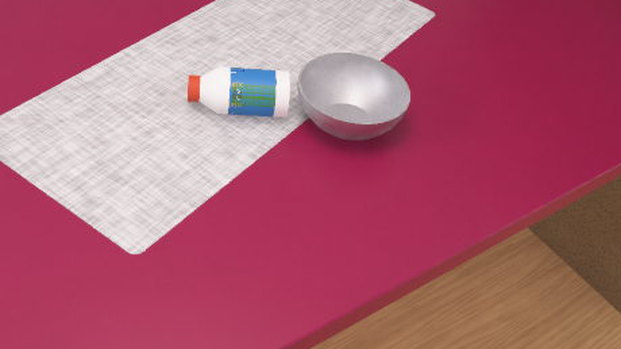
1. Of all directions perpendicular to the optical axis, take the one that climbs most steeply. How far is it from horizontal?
about 46 degrees
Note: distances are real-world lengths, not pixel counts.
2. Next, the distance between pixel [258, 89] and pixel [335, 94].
about 11.1cm
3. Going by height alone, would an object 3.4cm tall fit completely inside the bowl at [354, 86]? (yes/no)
yes
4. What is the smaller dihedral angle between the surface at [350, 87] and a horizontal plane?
about 48 degrees
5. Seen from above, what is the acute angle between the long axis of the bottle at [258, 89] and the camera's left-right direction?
about 5 degrees
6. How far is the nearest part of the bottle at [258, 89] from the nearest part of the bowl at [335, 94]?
about 0.9cm
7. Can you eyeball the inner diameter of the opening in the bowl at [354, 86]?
about 12.3cm
